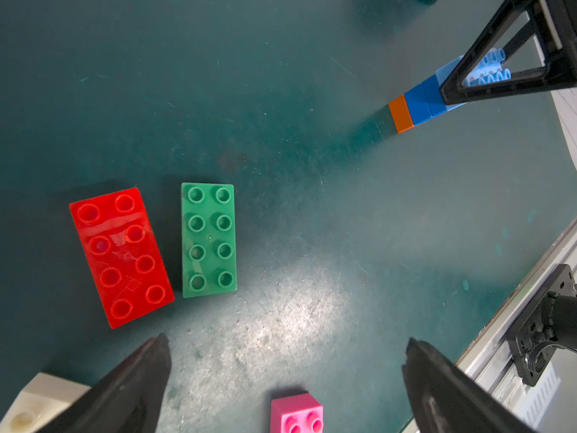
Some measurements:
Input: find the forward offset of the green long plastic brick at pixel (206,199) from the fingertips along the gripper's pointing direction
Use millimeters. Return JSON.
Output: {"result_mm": 77}
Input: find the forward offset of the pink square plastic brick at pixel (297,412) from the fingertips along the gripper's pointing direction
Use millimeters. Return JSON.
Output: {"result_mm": 27}
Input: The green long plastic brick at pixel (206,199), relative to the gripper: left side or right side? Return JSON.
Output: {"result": "left"}
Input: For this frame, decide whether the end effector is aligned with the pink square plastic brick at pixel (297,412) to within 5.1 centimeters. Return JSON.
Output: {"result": false}
